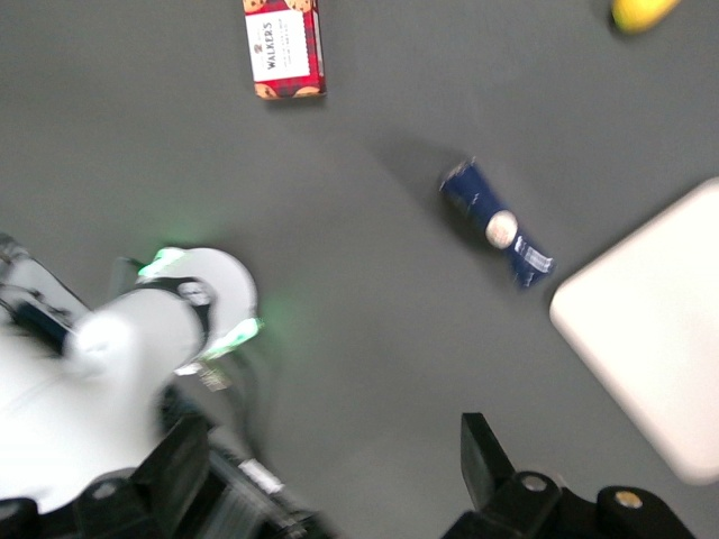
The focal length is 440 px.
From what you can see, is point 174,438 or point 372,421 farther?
point 372,421

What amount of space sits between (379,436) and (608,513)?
58.6 cm

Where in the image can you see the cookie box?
[283,47]

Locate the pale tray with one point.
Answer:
(663, 338)

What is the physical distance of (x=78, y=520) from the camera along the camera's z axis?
9.5cm

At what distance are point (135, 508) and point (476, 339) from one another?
0.54 metres

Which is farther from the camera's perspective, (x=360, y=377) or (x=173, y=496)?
(x=360, y=377)

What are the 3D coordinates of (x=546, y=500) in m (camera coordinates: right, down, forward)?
(0.041, 0.051, 0.097)

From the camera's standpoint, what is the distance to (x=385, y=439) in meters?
0.65

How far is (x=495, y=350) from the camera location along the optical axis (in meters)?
0.59

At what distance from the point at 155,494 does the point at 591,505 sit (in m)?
0.11

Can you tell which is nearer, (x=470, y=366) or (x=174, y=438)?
(x=174, y=438)

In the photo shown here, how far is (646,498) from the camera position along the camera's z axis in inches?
3.70

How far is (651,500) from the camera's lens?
93mm

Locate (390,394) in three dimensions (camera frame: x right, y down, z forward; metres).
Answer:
(0.040, 0.171, 0.625)

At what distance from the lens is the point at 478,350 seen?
0.59 metres

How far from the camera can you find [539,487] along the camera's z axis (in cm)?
10.1

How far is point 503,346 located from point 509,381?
53 millimetres

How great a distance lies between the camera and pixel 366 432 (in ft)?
2.12
